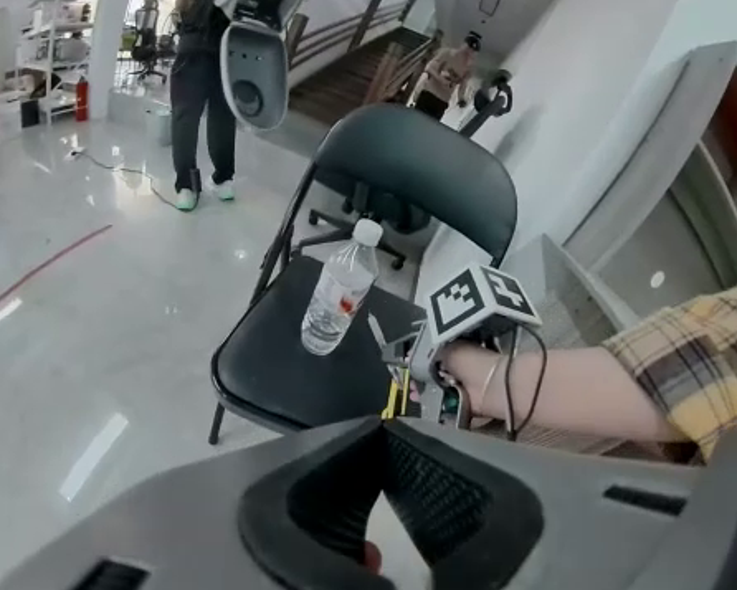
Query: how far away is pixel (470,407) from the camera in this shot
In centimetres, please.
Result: 21.7
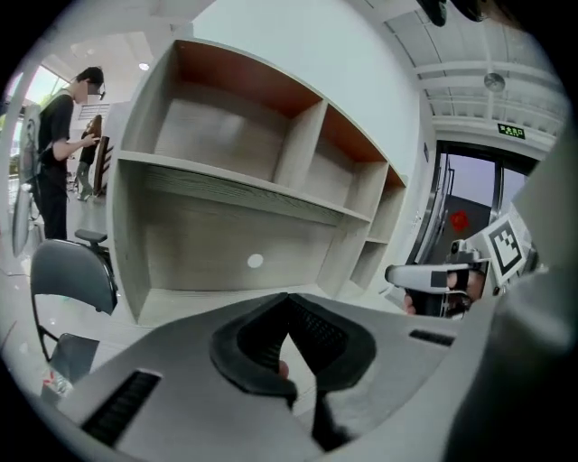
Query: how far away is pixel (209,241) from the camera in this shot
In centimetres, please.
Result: 32.6
